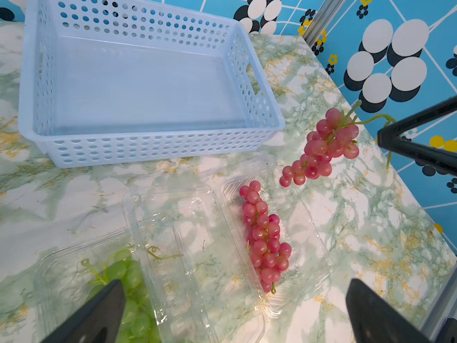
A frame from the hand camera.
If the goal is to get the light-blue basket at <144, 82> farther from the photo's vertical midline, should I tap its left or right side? right
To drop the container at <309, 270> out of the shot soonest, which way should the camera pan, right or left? left
